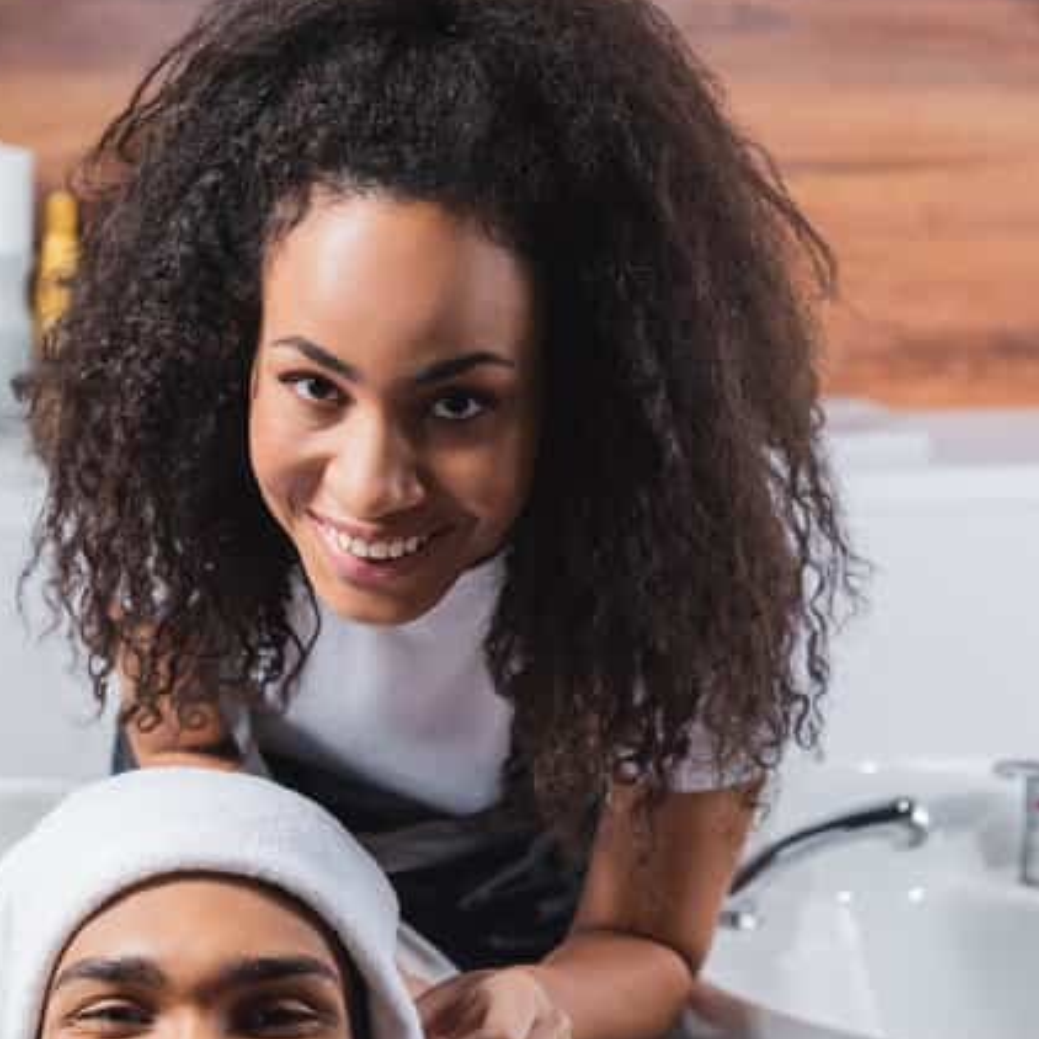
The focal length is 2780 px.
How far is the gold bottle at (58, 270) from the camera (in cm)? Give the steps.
Edges: (65, 187), (46, 335)
True size: about 13.1 cm
Size in the image = sqrt((65 - 46)^2 + (335 - 187)^2) = 149 px
Distance from the camera = focal length * true size / size in the image = 2780 * 13.1 / 149 = 244.4 cm
